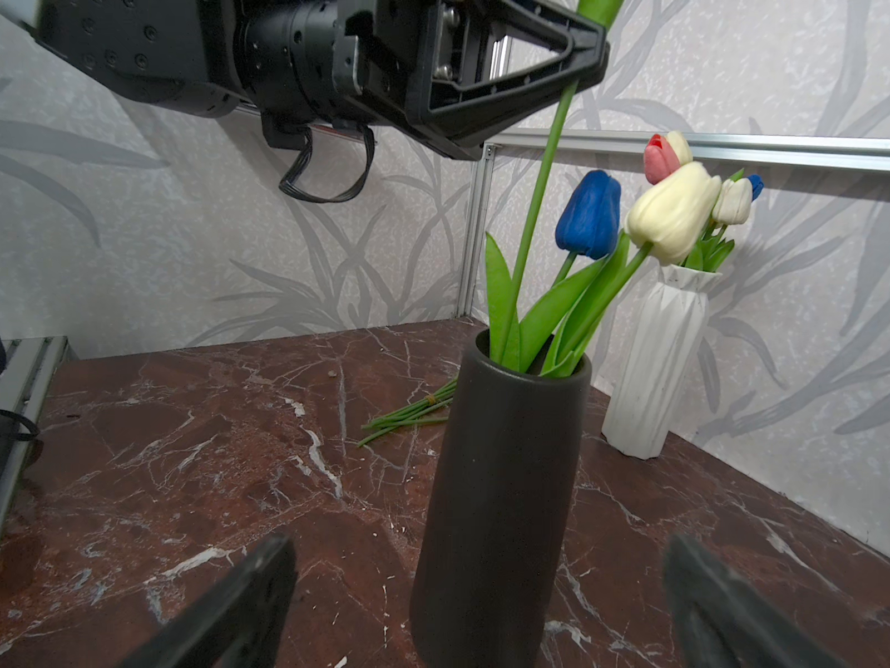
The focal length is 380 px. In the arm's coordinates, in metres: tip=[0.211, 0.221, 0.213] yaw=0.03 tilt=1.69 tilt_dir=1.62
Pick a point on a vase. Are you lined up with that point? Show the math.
Vase: pixel (504, 491)
Spot straight below the gripper: below the image
Error right in the image ~ 0.026 m
Error up in the image ~ 0.089 m
Image right, in the arm's axes = (cos(yaw), sin(yaw)) = (cos(0.03), sin(0.03)) = (1.000, 0.030)
Image up, in the arm's axes = (-sin(yaw), cos(yaw)) = (-0.030, 1.000)
Move = error right * image right + error up * image up = 0.026 * (1.000, 0.030) + 0.089 * (-0.030, 1.000) = (0.023, 0.090) m
Target = tip + move = (0.211, 0.221) + (0.023, 0.090) = (0.234, 0.311) m
Length of the move = sqrt(0.023**2 + 0.090**2) = 0.093 m
Lined up (within 0.02 m)? 0.093 >= 0.02, so no
